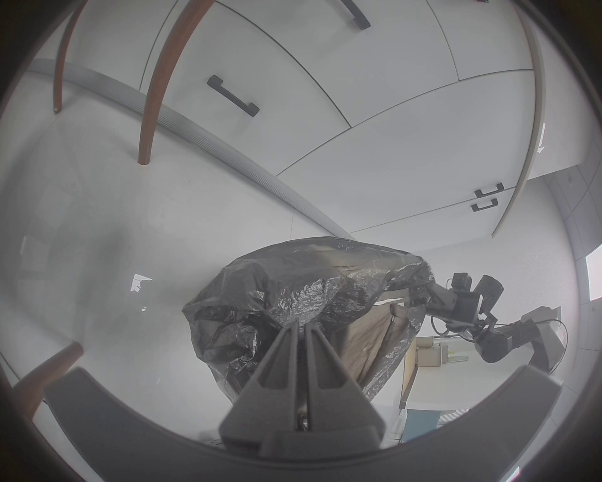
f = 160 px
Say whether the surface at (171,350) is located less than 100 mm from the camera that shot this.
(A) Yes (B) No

(B) No

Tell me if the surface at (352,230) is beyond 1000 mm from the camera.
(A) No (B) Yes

(A) No

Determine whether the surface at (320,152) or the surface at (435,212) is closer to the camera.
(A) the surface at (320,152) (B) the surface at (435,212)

(A) the surface at (320,152)

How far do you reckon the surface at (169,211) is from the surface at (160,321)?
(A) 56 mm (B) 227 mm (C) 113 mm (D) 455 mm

(B) 227 mm

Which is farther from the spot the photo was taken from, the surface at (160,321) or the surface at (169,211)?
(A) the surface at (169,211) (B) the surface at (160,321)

(A) the surface at (169,211)

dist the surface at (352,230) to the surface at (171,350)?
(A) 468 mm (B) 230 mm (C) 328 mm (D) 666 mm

(D) 666 mm

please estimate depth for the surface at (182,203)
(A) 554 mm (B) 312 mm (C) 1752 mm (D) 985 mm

(B) 312 mm

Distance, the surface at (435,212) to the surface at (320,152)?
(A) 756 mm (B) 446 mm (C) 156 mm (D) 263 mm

(B) 446 mm

